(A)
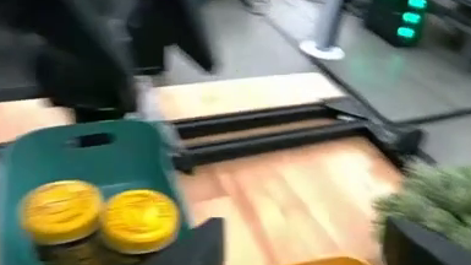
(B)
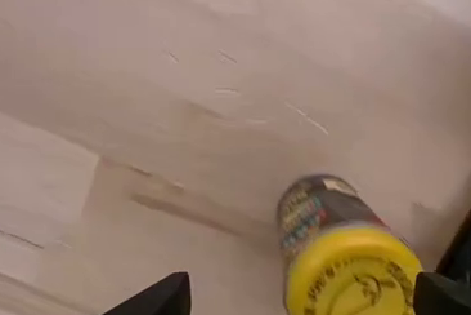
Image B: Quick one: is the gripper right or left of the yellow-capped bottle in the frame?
Left
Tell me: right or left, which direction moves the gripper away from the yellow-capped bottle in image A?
Right
